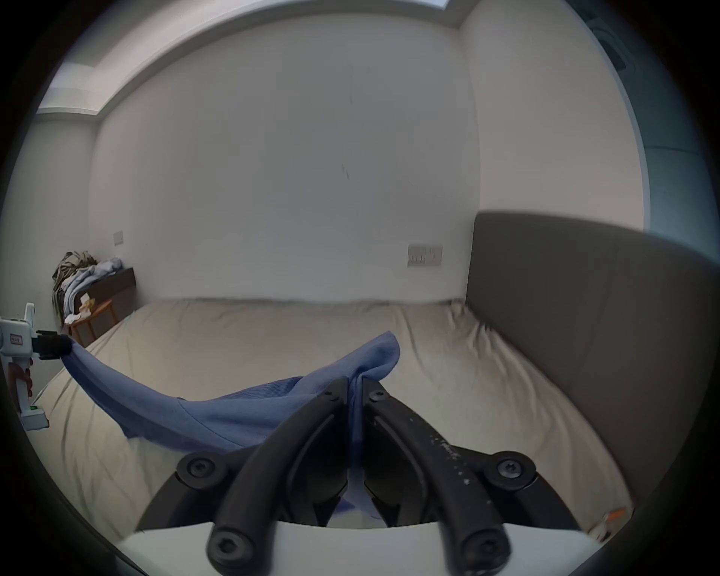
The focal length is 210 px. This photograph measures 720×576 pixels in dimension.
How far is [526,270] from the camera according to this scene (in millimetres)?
586

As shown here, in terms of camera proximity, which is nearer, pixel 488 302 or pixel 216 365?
pixel 216 365

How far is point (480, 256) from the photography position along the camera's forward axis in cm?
89.9

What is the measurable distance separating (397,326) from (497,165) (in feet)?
2.87

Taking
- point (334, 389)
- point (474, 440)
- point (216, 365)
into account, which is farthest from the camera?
point (216, 365)

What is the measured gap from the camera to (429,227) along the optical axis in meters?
0.98

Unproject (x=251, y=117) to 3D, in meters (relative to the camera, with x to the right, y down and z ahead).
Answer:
(-0.558, -0.876, 0.756)

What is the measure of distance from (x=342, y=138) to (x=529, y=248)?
0.91 meters

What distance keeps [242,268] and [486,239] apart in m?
1.21

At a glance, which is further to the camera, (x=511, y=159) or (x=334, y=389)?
(x=511, y=159)

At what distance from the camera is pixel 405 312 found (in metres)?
0.98

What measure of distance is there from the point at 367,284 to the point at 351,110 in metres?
0.88

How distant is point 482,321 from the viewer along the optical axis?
872 mm

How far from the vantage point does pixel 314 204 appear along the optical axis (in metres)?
0.93

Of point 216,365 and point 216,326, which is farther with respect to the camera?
point 216,326

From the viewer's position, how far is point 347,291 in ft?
3.53

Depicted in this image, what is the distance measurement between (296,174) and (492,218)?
0.91 metres

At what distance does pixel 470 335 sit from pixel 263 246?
103.4 centimetres

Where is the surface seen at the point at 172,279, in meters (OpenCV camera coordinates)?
(-1.207, -0.057, 1.015)

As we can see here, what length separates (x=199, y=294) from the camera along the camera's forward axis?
105.3 centimetres

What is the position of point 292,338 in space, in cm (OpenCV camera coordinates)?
(-25.1, 18.5, 75.0)

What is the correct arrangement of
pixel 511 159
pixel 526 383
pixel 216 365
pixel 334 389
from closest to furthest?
1. pixel 334 389
2. pixel 526 383
3. pixel 216 365
4. pixel 511 159

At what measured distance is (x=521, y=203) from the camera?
0.64m
